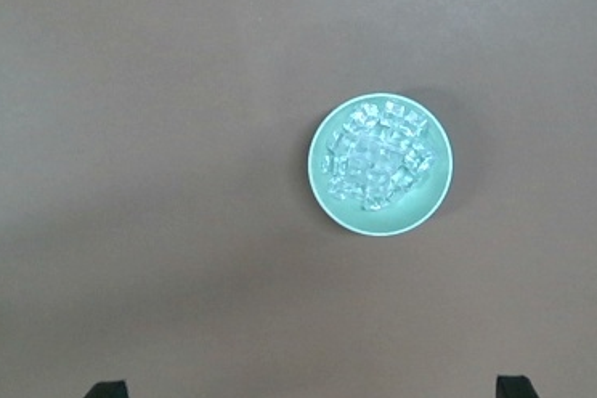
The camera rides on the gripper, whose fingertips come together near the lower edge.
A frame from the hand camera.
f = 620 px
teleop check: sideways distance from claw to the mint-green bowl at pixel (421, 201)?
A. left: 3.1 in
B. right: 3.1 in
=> B
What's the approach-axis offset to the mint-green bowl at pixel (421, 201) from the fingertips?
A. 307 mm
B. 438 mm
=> B
